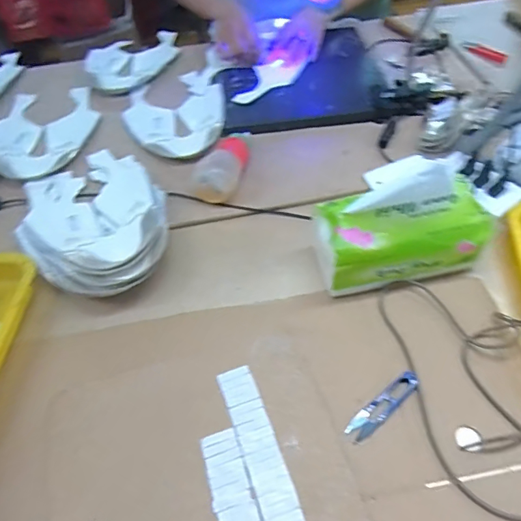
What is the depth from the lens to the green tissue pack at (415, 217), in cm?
53.7
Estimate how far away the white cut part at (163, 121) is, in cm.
81.5
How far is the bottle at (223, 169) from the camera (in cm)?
68.6
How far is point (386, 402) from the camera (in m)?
0.486
